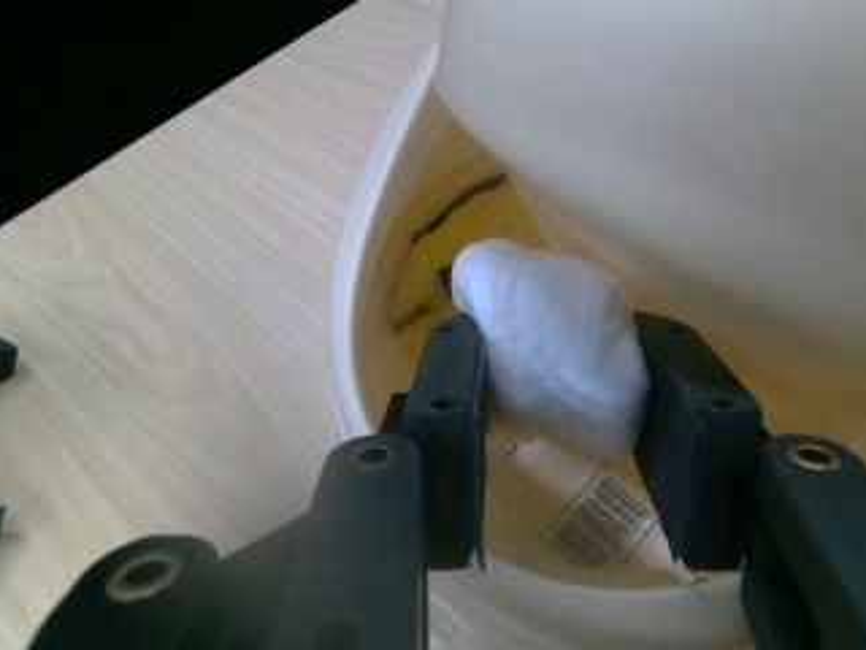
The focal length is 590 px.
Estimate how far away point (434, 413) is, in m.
0.074
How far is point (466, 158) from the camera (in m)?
0.145
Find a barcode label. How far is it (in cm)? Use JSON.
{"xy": [607, 521], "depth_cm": 22.7}
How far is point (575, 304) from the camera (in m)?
0.098
